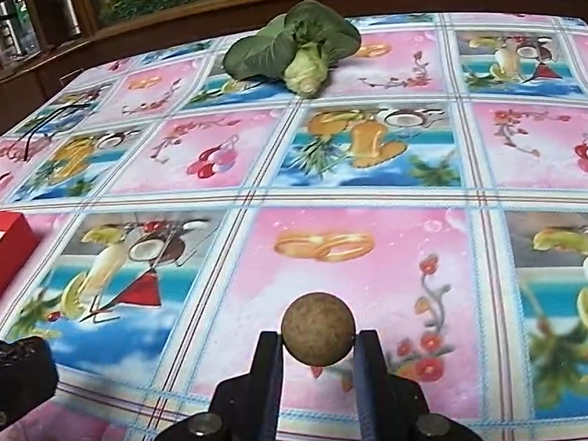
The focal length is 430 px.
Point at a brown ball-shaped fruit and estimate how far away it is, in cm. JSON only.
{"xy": [318, 321], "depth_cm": 11.3}
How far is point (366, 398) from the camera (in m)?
0.09
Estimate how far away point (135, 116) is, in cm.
42.6
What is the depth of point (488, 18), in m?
0.42
